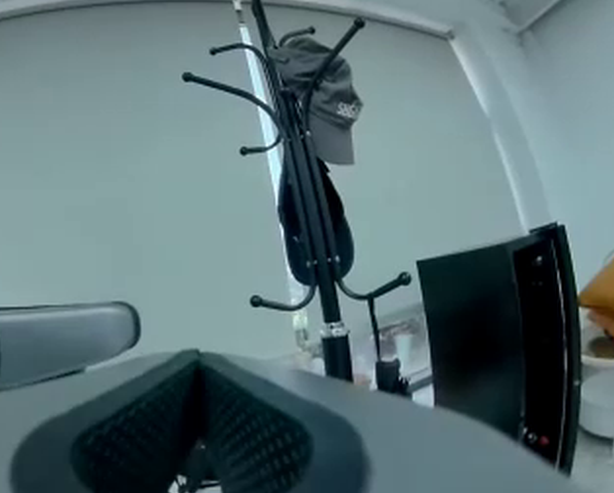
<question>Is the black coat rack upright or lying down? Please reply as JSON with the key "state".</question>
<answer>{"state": "upright"}</answer>
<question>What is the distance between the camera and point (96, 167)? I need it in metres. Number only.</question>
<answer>0.900</answer>
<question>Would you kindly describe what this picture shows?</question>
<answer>The picture shows a black coat rack with a grey cap and a dark item hanging on it, in front of pale panels, with a large black panel-like object to the right and the dark textured fingers of a gripper at the bottom.</answer>
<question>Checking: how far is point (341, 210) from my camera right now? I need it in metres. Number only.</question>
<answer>0.601</answer>
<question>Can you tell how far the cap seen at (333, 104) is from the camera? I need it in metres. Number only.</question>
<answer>0.550</answer>
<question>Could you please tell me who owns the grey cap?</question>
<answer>I'm afraid the photo can't show who owns the grey cap.</answer>
